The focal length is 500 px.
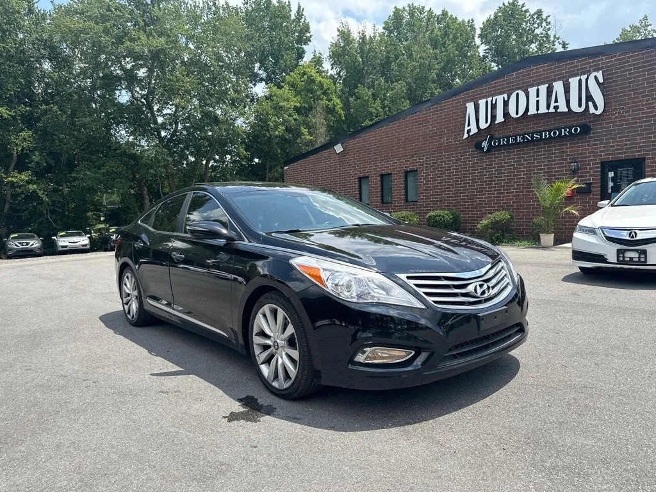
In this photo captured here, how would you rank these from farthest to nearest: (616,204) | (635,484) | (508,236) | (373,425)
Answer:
(508,236) > (616,204) > (373,425) > (635,484)

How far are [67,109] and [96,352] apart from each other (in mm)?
30957

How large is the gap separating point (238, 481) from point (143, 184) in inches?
1429

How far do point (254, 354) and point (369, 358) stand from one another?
1051 millimetres

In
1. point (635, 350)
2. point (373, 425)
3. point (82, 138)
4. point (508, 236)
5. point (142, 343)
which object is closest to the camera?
point (373, 425)

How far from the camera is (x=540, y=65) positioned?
1509 cm

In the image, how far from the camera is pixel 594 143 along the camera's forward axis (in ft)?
45.9

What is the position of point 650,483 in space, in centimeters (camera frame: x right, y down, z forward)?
(146, 108, 226)

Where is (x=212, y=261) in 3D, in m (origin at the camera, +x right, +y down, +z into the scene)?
(-0.95, 0.12, 4.11)

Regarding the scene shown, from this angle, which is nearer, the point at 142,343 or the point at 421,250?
the point at 421,250

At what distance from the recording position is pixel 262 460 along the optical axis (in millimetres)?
2652

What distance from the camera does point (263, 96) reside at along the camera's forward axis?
4078cm

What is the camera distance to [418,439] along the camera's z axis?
2.80 m

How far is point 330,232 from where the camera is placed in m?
4.04

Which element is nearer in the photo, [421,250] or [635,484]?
[635,484]

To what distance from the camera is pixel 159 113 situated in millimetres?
33875

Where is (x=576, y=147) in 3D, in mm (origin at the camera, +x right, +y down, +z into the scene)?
(7150, -2851, 14352)

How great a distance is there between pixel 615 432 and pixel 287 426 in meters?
1.87

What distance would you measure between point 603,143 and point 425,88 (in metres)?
36.7

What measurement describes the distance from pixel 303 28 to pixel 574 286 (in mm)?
52461

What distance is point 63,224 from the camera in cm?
3331

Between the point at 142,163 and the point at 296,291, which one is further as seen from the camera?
the point at 142,163

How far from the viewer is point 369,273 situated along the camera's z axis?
3123 millimetres
